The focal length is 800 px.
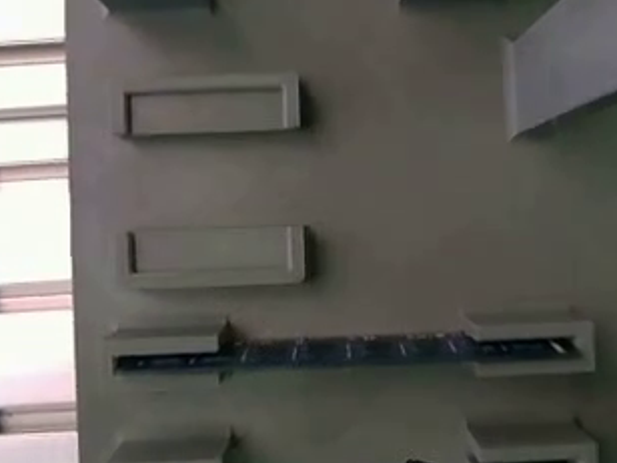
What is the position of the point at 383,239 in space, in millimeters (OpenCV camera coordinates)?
(24, 2, 255)

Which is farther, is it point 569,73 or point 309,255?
point 309,255

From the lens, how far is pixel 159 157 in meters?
0.26

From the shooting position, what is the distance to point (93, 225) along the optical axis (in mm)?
257

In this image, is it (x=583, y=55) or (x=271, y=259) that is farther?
(x=271, y=259)

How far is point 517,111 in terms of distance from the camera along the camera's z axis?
0.816 ft

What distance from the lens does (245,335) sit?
256 millimetres

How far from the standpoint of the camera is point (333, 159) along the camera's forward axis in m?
0.26

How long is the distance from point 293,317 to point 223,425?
4.1 cm

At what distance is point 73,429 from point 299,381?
7.7 centimetres

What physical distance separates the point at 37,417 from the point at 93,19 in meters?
0.13

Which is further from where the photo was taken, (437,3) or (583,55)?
(437,3)

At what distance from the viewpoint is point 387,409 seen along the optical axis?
0.26 meters

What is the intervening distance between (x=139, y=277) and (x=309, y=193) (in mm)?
59

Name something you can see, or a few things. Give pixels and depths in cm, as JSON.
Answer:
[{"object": "grey holder", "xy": [383, 173], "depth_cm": 25.4}]

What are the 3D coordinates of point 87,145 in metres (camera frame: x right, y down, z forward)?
(-0.071, -0.028, 0.257)

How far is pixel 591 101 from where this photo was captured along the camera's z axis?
18.0 cm

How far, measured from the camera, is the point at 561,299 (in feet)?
0.84
